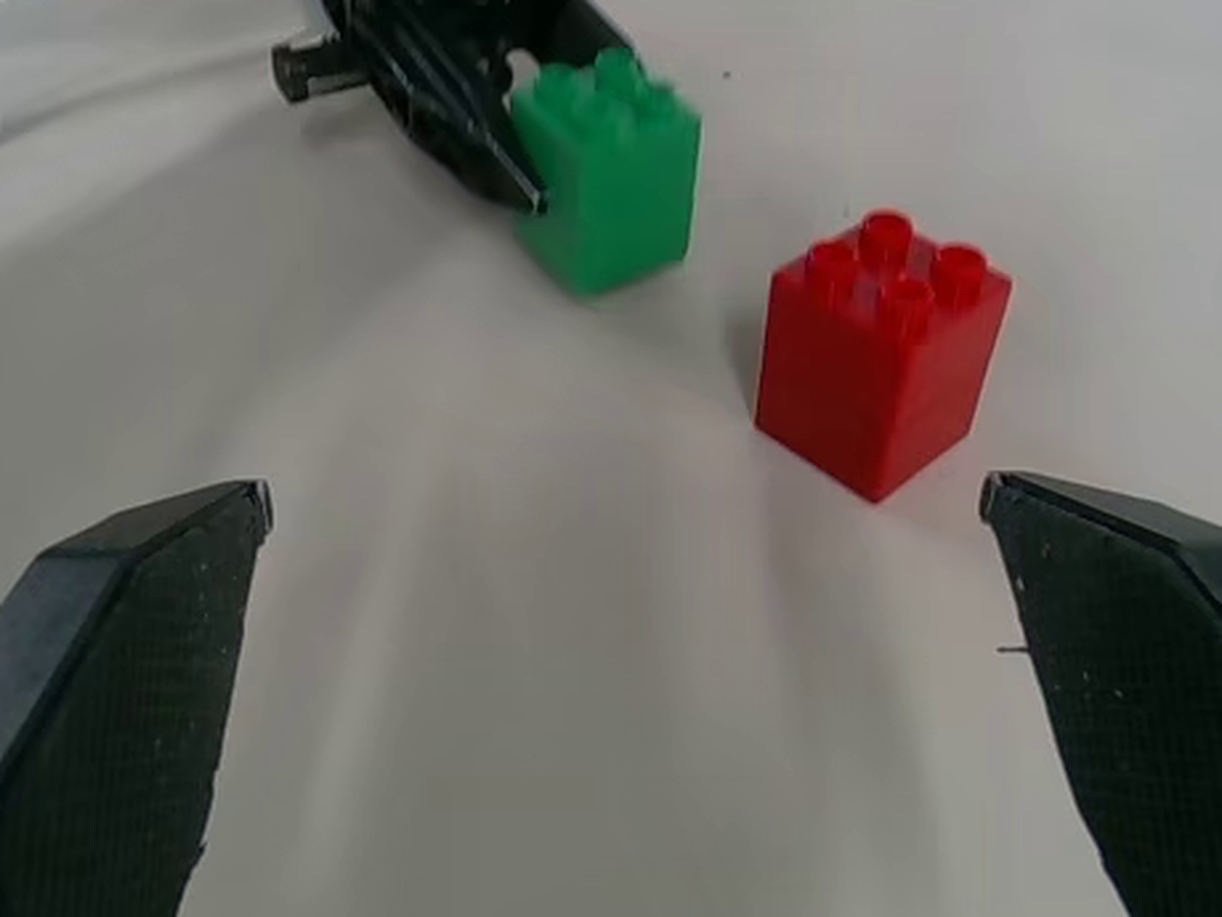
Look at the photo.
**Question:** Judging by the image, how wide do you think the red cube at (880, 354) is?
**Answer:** It's about 4.2 cm across.

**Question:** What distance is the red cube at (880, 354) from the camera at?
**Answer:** 18.0 cm or so.

